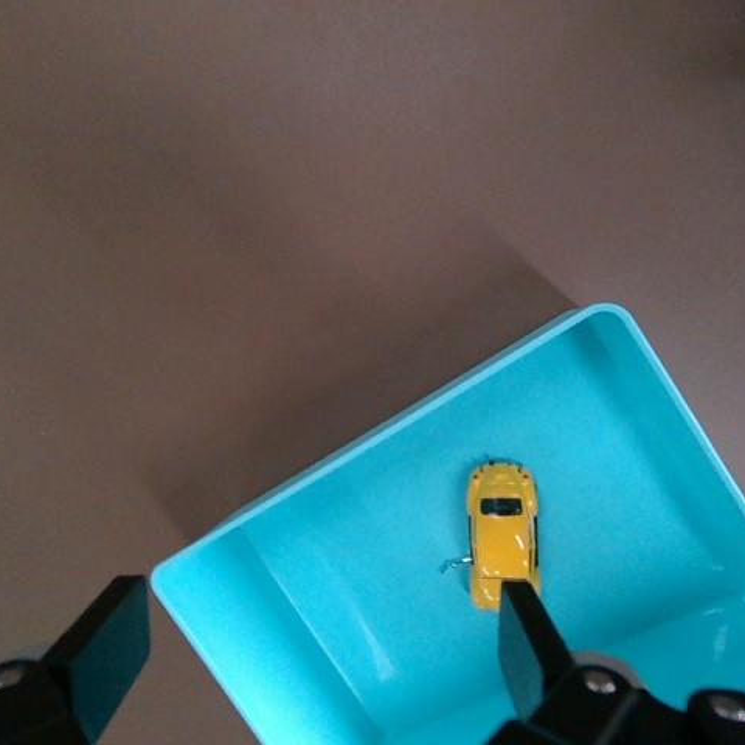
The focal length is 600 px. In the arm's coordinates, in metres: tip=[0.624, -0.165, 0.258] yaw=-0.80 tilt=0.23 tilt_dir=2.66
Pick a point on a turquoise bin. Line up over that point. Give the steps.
Turquoise bin: at (314, 601)
Where the gripper would land: (425, 402)
Offset right in the image ~ -0.089 m
Offset up in the image ~ -0.169 m
Image right, in the arm's axes = (cos(yaw), sin(yaw)) = (cos(-0.80), sin(-0.80)) = (0.697, -0.717)
Image up, in the arm's axes = (-sin(yaw), cos(yaw)) = (0.717, 0.697)
Move = offset right * image right + offset up * image up = -0.089 * (0.697, -0.717) + (-0.169) * (0.717, 0.697) = (-0.183, -0.054) m
New position = tip + move = (0.624, -0.165) + (-0.183, -0.054) = (0.441, -0.219) m
Length of the move = sqrt((-0.183)**2 + (-0.054)**2) = 0.191 m
Already lined up (within 0.02 m)? 0.191 >= 0.02, so no
